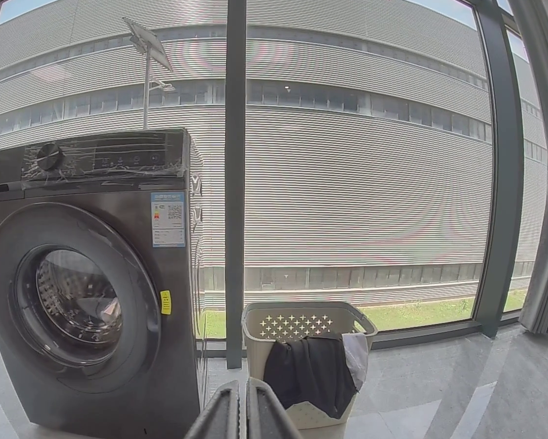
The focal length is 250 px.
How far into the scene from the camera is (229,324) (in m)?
0.925

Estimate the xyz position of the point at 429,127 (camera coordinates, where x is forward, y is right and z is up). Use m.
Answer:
(1.146, 0.767, 0.459)

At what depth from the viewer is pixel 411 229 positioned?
1.168 metres

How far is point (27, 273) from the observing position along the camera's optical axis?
430 millimetres

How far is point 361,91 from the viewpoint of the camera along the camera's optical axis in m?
1.072

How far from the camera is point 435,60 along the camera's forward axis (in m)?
1.122

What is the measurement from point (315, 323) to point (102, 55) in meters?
1.433

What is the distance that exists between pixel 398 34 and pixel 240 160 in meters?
1.050

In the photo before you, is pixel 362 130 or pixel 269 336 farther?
pixel 362 130

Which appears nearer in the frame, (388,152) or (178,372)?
(178,372)

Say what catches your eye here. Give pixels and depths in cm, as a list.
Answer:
- basket [308,323]: 85.7 cm

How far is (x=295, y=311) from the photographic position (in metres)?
0.851

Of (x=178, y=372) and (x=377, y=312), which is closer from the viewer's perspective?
(x=178, y=372)

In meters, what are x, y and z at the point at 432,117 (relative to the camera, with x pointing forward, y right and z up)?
(1.145, 0.793, 0.515)

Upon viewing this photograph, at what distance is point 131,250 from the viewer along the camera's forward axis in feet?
1.401

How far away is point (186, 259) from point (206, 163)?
22.61 inches

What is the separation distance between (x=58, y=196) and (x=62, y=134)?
0.766 meters

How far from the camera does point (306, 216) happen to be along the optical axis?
3.532 ft
